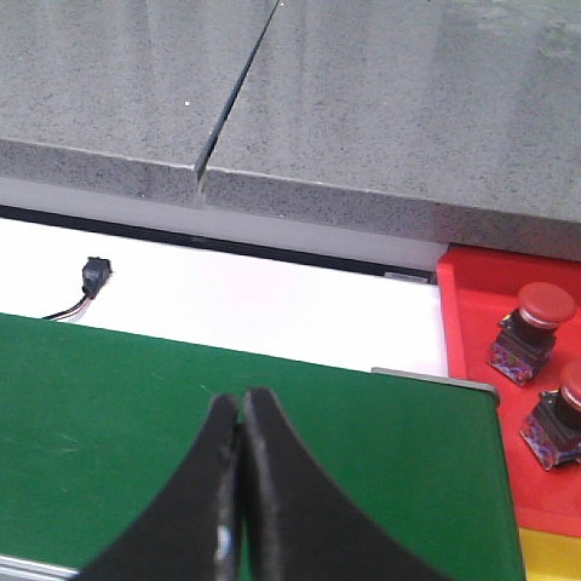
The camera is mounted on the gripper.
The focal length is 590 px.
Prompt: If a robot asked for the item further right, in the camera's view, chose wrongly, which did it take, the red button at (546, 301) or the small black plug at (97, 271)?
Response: the small black plug

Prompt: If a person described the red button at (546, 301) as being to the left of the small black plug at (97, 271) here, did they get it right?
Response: no

